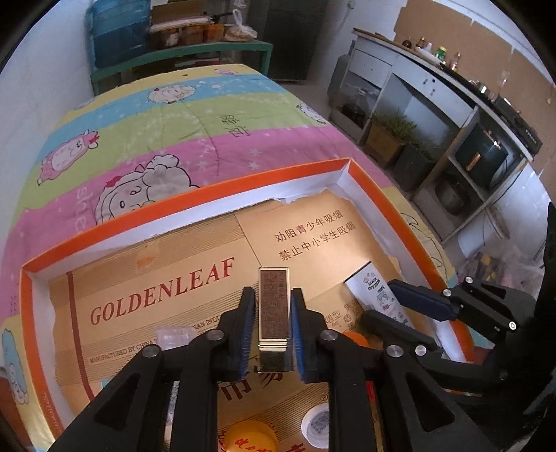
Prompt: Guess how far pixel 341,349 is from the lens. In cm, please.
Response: The distance from the camera to pixel 341,349 comes out to 6.9cm.

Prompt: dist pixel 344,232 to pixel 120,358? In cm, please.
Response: The vector from pixel 344,232 to pixel 120,358 has a length of 18.7cm.

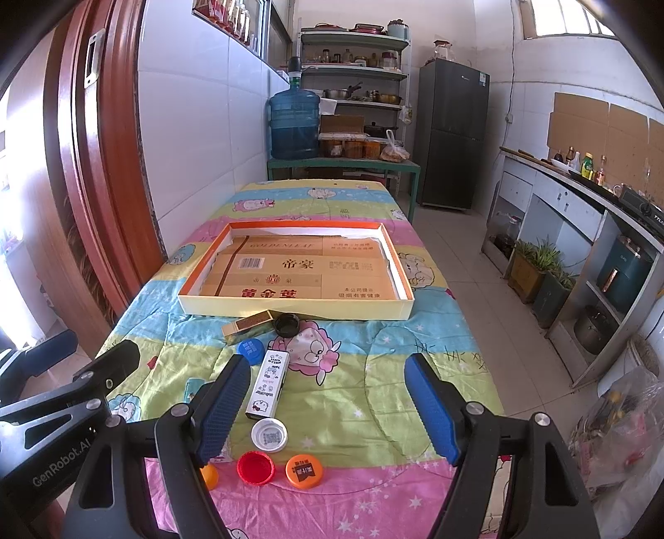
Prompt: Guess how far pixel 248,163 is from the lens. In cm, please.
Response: The distance from the camera to pixel 248,163 comes out to 88.8cm.

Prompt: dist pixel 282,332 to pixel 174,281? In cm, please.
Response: The vector from pixel 282,332 to pixel 174,281 has a length of 22.6cm.

